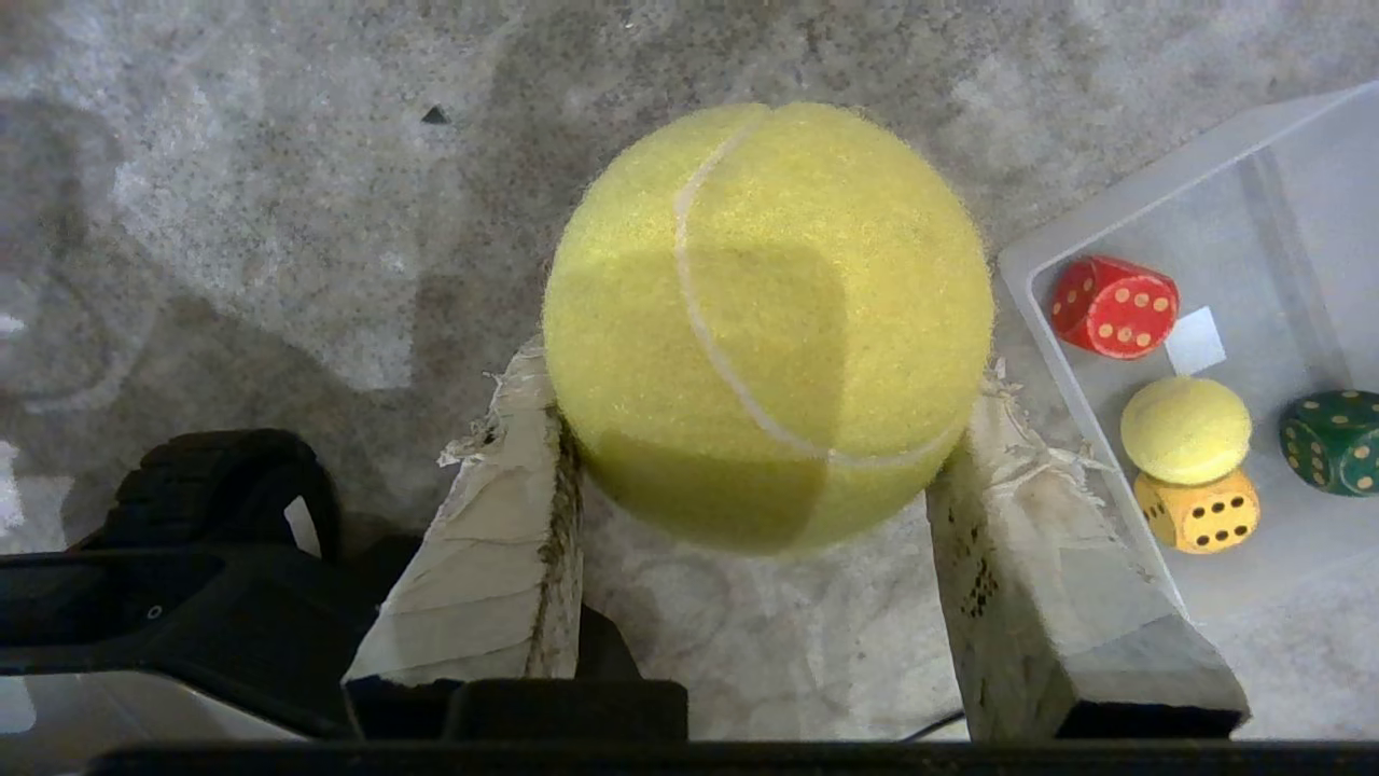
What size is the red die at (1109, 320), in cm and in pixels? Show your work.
True size ≈ 5.3 cm
Opposite edges: (1100, 355), (1127, 260)
Size in pixels = sqrt((1127 - 1100)^2 + (355 - 260)^2) = 99 px
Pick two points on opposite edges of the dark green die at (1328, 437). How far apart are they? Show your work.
True size ≈ 6.4 cm
Opposite edges: (1328, 390), (1328, 493)
Size in pixels = 493 - 390 = 103 px
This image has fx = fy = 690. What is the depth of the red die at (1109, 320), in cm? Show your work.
Depth = focal length * true size / size in pixels = 690 * 5.3 / 99 = 36.9 cm
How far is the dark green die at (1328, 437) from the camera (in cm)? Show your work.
Depth = focal length * true size / size in pixels = 690 * 6.4 / 103 = 42.9 cm
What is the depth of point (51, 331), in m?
0.463
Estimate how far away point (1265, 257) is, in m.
0.412
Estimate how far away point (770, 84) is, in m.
0.390
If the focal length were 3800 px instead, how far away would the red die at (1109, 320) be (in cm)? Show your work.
Depth = focal length * true size / size in pixels = 3800 * 5.3 / 99 = 203.4 cm
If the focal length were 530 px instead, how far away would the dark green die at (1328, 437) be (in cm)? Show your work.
Depth = focal length * true size / size in pixels = 530 * 6.4 / 103 = 32.9 cm
